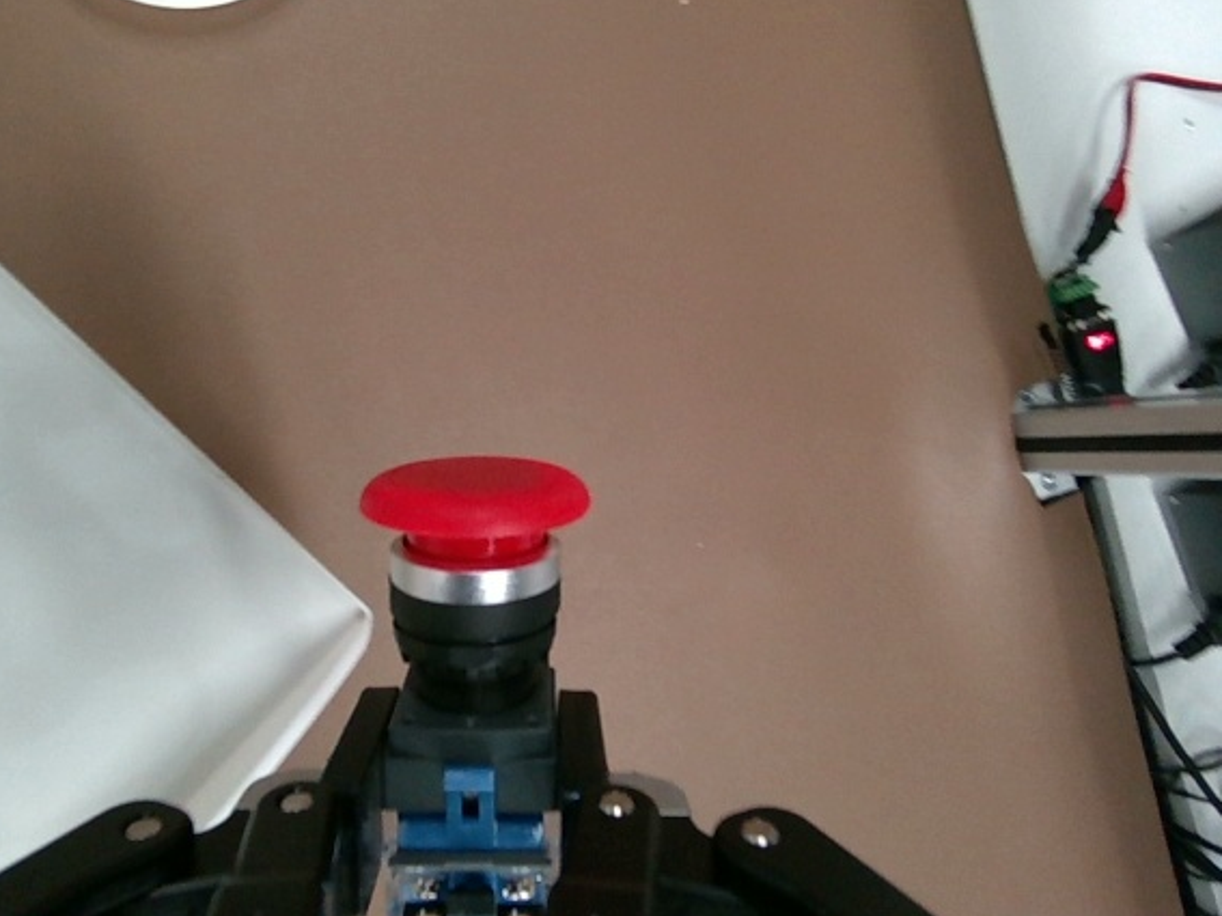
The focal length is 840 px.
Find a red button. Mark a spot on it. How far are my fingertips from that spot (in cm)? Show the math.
Where the fingertips would meet: at (482, 742), depth ≈ 16.4 cm
Red button: at (468, 511), depth ≈ 13.1 cm
Ahead = object depth - fingertip depth = 13.1 - 16.4 = -3.3 cm
Right of the fingertips ≈ 0.0 cm
Down from the fingertips ≈ -4.8 cm
Distance = √(ahead² + right² + down²) = √((-3.3)² + 0.0² + (-4.8)²) = 5.8 cm
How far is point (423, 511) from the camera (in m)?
0.132
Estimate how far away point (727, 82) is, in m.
0.502
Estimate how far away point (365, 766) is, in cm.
13.0
